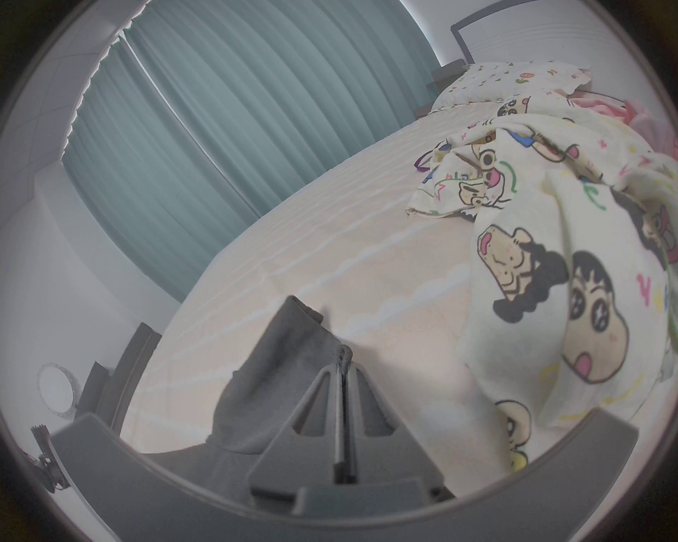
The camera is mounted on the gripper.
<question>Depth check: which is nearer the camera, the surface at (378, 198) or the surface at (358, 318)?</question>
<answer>The surface at (358, 318) is closest.</answer>
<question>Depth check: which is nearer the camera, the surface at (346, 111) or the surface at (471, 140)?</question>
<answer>The surface at (471, 140) is closest.</answer>
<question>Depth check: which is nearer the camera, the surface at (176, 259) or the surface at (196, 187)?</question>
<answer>The surface at (196, 187) is closest.</answer>
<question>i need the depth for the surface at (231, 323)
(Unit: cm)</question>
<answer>Its depth is about 24.9 centimeters.</answer>
